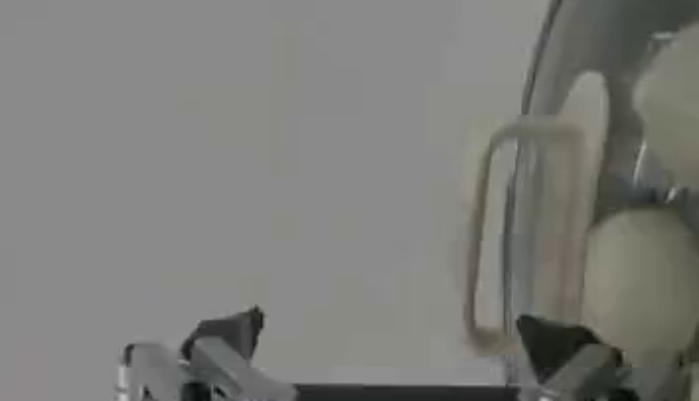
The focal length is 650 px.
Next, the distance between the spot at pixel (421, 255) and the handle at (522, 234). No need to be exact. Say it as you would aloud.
twenty centimetres
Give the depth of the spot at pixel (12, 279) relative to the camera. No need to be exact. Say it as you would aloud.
fifty-four centimetres
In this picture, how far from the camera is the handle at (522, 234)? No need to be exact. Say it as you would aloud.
thirty-six centimetres
